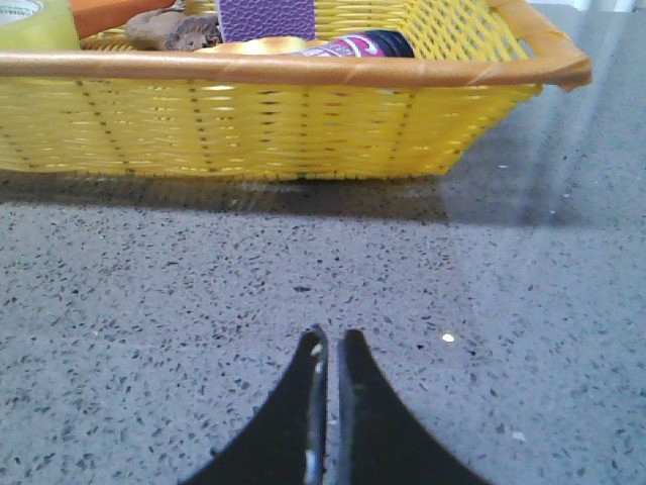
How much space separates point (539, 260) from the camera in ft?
0.69

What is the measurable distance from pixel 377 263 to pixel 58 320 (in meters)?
0.12

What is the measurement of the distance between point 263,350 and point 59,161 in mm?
140

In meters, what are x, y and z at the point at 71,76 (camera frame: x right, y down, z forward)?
(-0.091, -0.055, 0.177)

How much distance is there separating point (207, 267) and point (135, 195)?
6.7 centimetres

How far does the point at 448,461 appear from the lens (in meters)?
0.07

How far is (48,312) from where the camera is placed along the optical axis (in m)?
0.18

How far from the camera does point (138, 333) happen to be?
0.568 feet

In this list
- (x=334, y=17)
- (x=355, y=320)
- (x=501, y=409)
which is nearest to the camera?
(x=501, y=409)

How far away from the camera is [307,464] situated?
0.07m

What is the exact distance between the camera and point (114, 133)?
21.0 cm

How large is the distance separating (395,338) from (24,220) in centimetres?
17.1

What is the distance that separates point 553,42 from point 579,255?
88 millimetres

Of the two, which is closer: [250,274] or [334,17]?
[250,274]

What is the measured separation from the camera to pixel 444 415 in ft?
0.50

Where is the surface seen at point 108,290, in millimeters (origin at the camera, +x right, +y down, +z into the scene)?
(-83, 22, 189)

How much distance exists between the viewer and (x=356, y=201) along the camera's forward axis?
0.792 ft

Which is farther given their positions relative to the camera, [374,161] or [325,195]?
[325,195]

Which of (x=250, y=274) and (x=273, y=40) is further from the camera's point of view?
(x=273, y=40)

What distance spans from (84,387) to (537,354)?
0.489 feet

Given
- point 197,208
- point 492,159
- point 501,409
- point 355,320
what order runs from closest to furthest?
point 501,409 < point 355,320 < point 197,208 < point 492,159

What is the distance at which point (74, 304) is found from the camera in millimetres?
183

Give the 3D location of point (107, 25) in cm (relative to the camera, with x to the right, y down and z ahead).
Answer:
(-16.6, -15.6, 37.9)
